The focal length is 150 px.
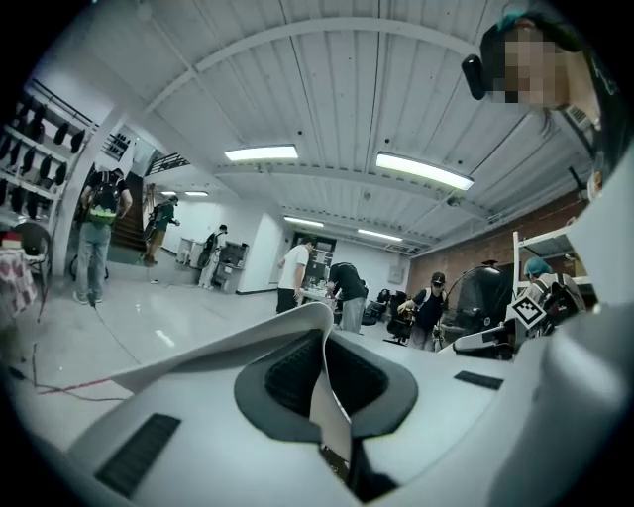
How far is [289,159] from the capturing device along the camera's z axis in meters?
2.380

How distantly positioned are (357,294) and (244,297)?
3060 millimetres

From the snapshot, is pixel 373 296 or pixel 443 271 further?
pixel 373 296

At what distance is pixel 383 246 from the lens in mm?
4731

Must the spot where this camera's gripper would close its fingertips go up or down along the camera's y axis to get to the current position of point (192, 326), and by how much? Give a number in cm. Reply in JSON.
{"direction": "down", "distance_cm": 88.6}

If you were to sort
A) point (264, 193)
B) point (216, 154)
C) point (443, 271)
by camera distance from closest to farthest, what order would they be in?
point (216, 154) → point (443, 271) → point (264, 193)

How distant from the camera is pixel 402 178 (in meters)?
2.122

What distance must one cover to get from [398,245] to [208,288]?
5.595 meters

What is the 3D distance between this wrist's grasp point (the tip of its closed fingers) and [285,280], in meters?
1.912

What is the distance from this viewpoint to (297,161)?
2409 millimetres

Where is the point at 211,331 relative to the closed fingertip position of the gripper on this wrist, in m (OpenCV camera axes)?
(-1.465, 0.965, 1.522)

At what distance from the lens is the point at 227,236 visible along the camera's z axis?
3841mm

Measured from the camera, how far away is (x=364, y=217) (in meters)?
4.026

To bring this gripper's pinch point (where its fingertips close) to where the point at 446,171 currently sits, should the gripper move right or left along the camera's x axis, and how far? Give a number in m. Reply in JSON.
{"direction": "right", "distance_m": 1.399}

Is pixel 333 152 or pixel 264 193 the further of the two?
pixel 264 193

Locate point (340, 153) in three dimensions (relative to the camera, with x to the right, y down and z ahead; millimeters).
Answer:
(308, -1546, 2006)

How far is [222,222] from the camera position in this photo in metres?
3.922

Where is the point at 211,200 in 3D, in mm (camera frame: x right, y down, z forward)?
(-3462, -1768, 4020)

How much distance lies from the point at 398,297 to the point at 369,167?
8.461ft

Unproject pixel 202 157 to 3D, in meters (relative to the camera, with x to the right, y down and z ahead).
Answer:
(-2.600, -2.173, 2.463)

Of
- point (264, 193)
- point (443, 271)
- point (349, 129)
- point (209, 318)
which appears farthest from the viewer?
point (264, 193)

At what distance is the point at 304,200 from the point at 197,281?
11.639ft

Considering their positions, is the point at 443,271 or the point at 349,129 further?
the point at 443,271

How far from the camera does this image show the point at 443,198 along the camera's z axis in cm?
202.1

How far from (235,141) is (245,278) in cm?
315.8

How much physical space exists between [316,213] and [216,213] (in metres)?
3.102

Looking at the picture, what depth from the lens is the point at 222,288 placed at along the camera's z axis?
340.5 cm
